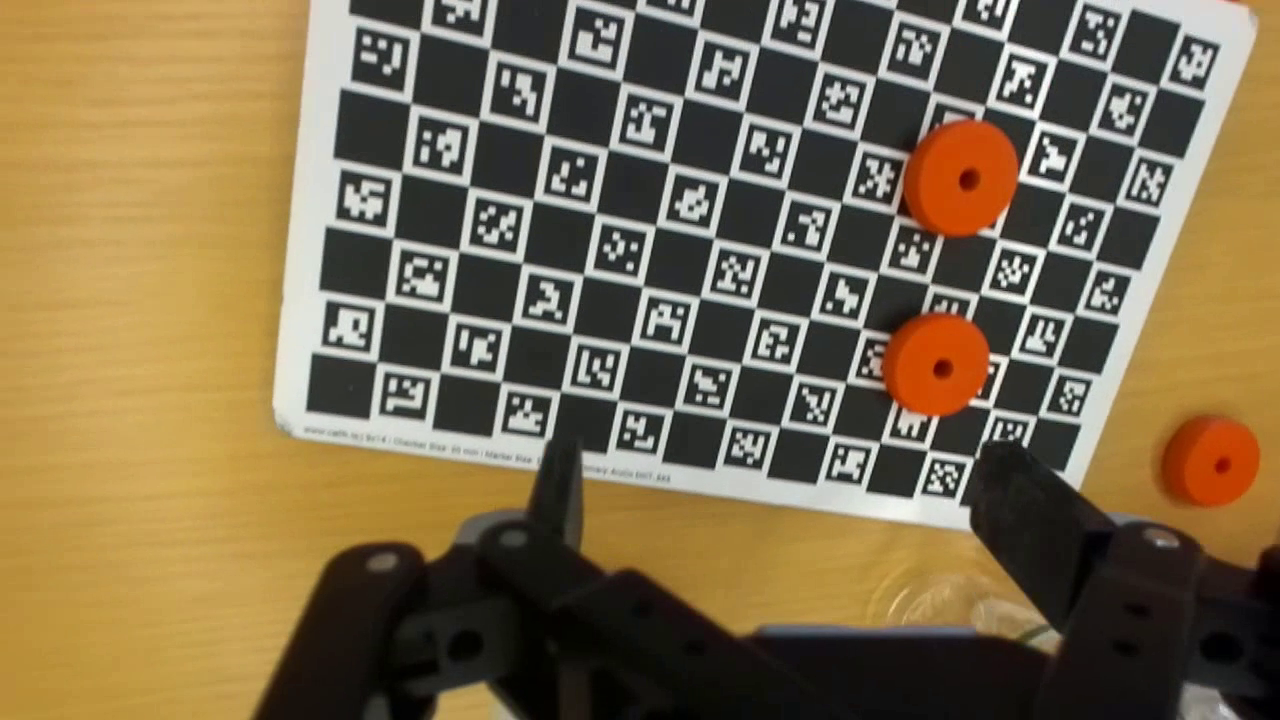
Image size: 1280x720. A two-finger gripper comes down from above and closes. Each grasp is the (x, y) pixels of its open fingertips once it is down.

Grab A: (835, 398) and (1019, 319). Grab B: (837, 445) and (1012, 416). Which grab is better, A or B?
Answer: A

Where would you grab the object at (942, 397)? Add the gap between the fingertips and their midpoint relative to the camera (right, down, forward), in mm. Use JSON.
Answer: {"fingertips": [[887, 431], [974, 288]], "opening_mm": 59, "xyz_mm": [103, -1, 263]}

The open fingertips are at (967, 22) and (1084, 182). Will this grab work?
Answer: No

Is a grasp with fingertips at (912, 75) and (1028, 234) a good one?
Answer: Yes

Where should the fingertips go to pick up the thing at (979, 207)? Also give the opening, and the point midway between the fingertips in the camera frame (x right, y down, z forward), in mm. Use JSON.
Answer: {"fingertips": [[937, 265], [967, 84]], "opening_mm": 59, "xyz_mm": [104, -63, 246]}

